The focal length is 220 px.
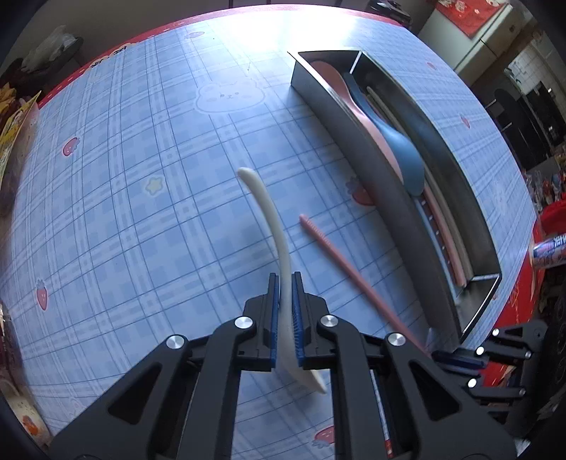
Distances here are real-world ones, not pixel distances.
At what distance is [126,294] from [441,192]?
0.873 feet

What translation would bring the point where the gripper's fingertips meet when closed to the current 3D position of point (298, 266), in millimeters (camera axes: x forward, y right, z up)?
(6, 10, 10)

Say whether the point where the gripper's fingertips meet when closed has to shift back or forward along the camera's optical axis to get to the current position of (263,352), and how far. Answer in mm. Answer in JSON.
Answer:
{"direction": "back", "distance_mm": 64}

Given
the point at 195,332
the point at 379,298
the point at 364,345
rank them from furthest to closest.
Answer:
the point at 379,298 → the point at 195,332 → the point at 364,345

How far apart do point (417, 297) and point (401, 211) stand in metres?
0.073

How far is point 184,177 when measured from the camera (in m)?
0.140

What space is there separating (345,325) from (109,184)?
0.184 metres

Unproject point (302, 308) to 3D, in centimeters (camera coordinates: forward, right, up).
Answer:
(8.8, 0.8, -3.4)

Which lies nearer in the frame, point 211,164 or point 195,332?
point 195,332

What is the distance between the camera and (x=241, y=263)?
0.434 ft

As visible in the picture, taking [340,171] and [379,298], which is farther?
[340,171]

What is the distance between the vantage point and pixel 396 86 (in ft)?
0.488

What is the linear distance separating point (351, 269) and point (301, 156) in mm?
89

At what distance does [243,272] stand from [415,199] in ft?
0.489

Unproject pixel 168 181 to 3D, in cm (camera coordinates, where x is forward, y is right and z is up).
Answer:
(13.8, -8.1, 3.3)

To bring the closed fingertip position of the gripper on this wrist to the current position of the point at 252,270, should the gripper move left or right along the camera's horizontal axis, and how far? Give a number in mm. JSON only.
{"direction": "left", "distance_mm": 18}

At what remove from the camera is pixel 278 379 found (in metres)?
0.117

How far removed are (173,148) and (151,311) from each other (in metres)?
0.118

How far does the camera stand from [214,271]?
0.129 meters

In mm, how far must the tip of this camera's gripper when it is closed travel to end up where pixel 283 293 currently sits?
15

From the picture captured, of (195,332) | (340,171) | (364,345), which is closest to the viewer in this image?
(364,345)

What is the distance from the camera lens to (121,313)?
11.0 cm

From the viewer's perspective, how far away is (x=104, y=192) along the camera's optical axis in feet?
0.418

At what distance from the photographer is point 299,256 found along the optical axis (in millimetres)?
138

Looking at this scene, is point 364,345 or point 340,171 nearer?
point 364,345

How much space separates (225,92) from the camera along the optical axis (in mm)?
164

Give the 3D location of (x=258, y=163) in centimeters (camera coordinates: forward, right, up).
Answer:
(15.1, -1.7, 4.5)
